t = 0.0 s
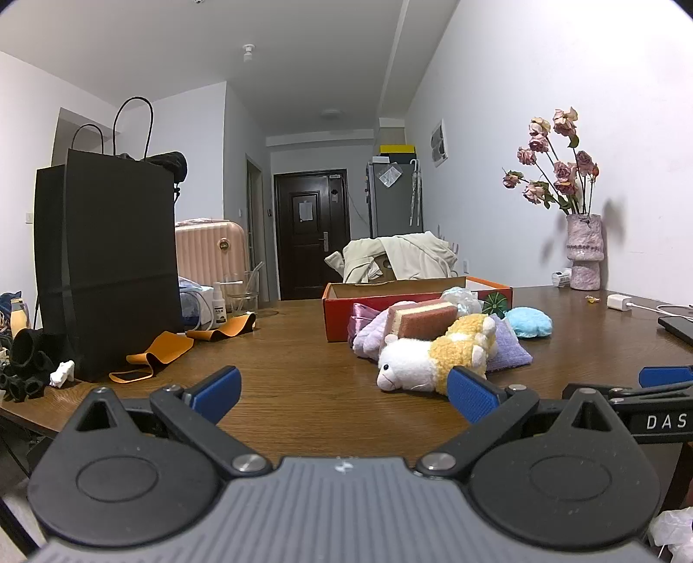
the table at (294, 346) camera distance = 51cm.
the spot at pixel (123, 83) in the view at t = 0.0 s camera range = 214cm.
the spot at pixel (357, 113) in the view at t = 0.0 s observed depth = 395cm.
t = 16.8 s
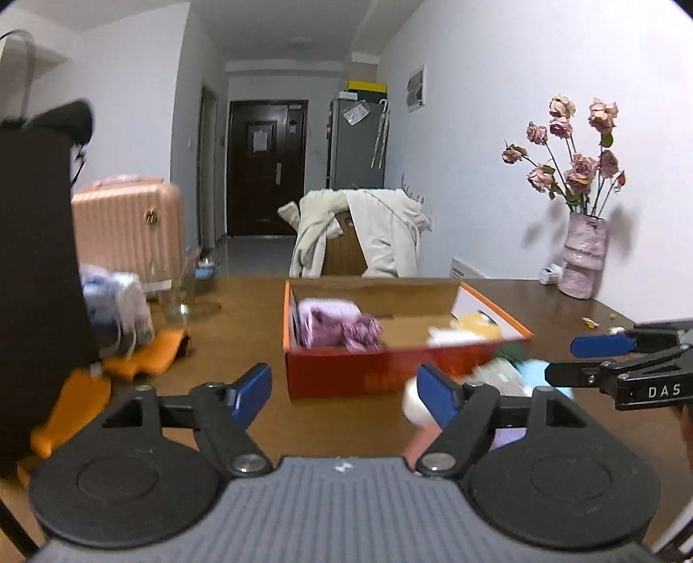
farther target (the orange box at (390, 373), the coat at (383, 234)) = The coat.
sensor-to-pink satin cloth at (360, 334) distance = 46cm.
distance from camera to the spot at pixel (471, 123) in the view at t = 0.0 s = 178cm.
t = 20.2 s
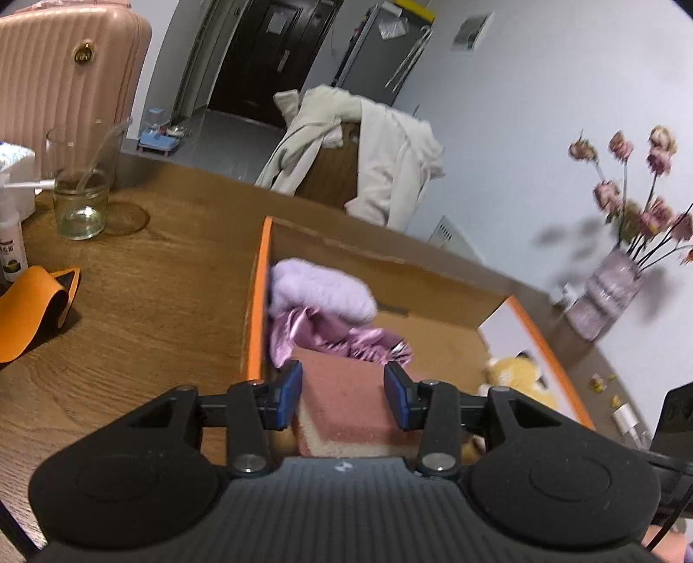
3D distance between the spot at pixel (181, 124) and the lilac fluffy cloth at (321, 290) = 364cm.
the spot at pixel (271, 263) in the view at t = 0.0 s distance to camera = 489cm.
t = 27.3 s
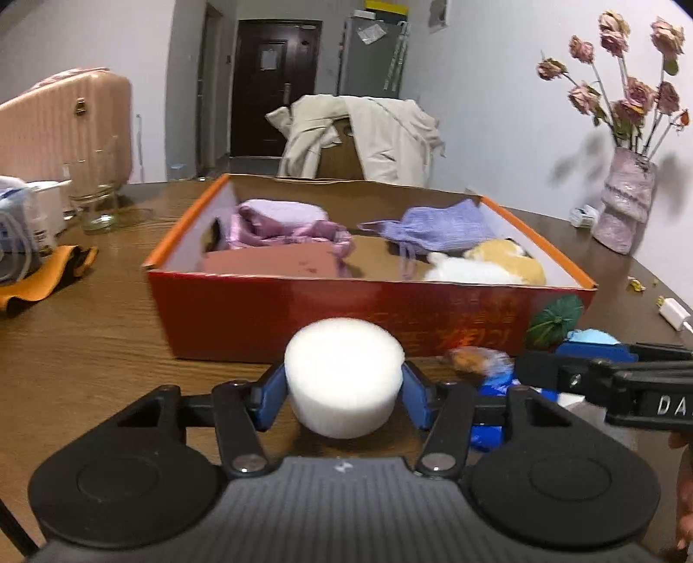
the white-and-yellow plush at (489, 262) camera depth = 27cm.
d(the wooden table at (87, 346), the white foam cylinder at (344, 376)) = 21cm.
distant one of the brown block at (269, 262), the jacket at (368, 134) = The jacket.
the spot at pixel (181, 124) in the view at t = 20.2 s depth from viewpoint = 288cm.
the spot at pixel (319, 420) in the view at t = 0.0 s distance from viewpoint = 28cm.
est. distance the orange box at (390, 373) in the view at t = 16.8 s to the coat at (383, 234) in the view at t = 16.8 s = 99cm.
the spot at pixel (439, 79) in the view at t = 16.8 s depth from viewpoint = 174cm.
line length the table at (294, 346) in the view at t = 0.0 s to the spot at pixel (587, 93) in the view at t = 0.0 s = 120cm.
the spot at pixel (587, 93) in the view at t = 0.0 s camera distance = 71cm.
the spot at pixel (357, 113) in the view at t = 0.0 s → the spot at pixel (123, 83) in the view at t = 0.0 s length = 299cm.
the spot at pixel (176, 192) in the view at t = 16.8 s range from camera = 59cm.
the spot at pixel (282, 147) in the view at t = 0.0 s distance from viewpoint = 479cm.
